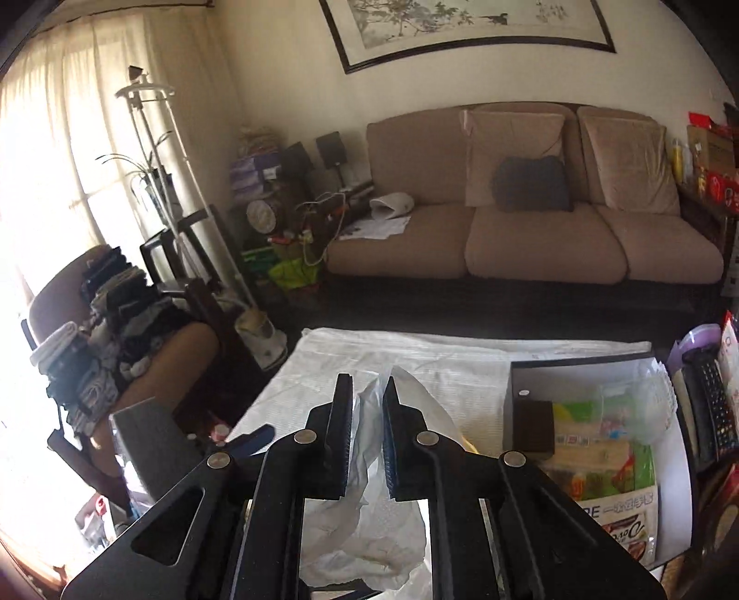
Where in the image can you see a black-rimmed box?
[596, 443]

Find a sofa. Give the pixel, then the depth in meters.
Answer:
(522, 240), 0.885 meters

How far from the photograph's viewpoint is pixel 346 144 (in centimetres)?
161.6

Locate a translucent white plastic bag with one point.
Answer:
(370, 522)

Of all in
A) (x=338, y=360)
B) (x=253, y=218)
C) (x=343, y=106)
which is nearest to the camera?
(x=338, y=360)

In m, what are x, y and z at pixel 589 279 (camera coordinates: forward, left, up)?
(0.758, -0.786, 0.093)

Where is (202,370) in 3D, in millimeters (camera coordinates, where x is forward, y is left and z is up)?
(909, 586, -235)

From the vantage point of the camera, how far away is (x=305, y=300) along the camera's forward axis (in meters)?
1.564

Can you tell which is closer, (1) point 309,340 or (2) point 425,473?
(2) point 425,473

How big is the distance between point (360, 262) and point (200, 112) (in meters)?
1.560

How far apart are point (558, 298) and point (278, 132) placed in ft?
6.467

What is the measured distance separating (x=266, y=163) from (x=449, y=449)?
6.350 feet

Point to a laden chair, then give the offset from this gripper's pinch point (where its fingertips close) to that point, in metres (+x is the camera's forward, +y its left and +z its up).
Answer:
[139,333], offset (0.674, 0.816, -0.060)

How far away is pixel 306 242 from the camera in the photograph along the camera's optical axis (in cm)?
136.2

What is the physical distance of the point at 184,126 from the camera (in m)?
1.271

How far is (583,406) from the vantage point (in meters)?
0.352

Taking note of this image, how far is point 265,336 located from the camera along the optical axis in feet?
4.441

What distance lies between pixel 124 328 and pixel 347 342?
854 mm

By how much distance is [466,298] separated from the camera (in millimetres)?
1024

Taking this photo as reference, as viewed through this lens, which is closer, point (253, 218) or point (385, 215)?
point (385, 215)

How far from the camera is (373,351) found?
2.090ft
